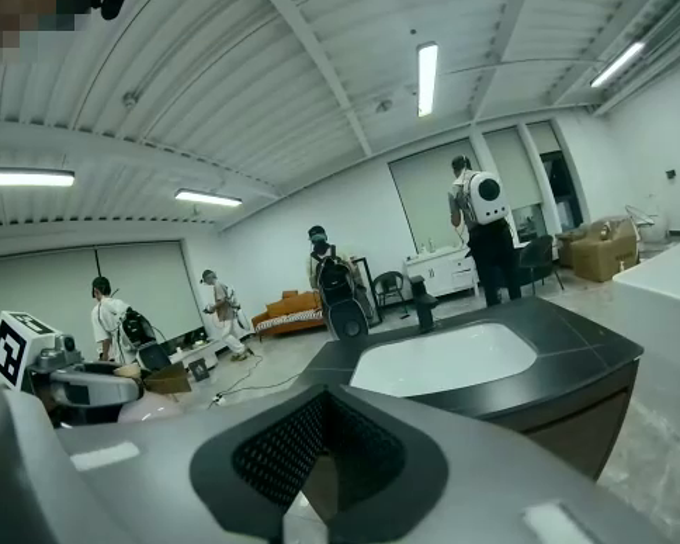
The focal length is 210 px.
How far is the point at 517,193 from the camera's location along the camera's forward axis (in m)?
2.949

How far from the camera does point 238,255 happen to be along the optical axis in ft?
15.186

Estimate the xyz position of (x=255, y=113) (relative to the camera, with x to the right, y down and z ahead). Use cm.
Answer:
(-88.6, -170.1, 188.5)

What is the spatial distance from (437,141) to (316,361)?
4.005 metres

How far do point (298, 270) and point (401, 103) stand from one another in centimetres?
330.1

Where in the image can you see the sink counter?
(561, 349)

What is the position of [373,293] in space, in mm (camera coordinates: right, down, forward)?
(481, 305, 3056)

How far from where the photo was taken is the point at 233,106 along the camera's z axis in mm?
1668

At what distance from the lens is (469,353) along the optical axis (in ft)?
1.568

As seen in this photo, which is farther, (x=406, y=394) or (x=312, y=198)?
(x=312, y=198)

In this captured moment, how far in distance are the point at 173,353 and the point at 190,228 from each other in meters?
2.583

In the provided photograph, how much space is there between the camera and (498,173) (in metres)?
2.918

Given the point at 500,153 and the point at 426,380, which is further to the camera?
the point at 500,153

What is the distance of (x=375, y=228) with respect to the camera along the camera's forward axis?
3.682 metres

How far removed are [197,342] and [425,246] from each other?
14.371ft

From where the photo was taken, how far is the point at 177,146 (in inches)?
72.31

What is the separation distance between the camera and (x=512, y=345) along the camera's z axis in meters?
0.419

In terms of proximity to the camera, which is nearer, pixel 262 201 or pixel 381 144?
pixel 381 144
